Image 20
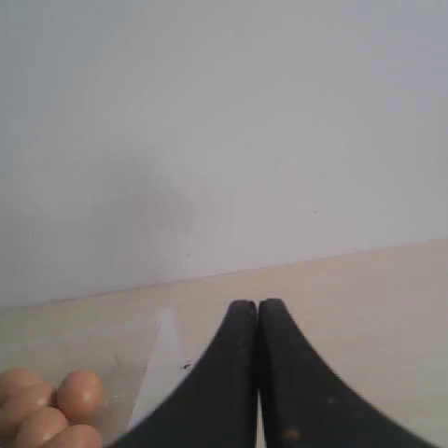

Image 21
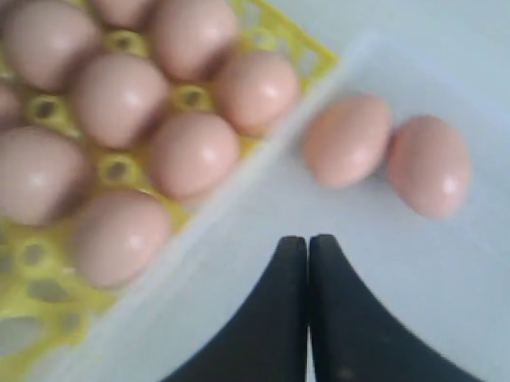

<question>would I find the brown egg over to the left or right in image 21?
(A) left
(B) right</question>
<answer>(B) right</answer>
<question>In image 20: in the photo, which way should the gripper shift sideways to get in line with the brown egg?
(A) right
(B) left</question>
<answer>(B) left</answer>
